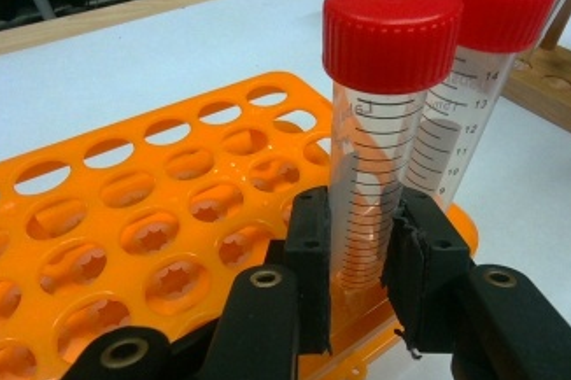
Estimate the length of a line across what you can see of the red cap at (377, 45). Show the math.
Actual span ≈ 1.6 cm
Edges: (324, 45), (454, 45)
Apparent span = 454 - 324 = 130 px
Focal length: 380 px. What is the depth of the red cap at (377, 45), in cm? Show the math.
Distance from the camera = focal length · actual span / apparent span = 380 · 1.6 / 130 = 4.7 cm
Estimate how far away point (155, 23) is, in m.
0.318
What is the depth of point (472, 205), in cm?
19.2
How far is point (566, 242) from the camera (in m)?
0.178
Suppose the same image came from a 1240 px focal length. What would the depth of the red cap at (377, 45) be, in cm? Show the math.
Distance from the camera = focal length · actual span / apparent span = 1240 · 1.6 / 130 = 15.3 cm
